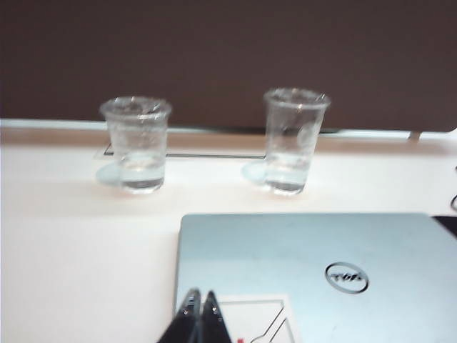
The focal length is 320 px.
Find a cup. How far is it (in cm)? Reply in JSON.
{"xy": [137, 119], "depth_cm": 42.0}
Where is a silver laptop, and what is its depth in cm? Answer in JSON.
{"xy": [364, 278], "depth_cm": 31.8}
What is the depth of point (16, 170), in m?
0.522
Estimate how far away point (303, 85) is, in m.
0.693
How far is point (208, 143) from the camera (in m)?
0.684
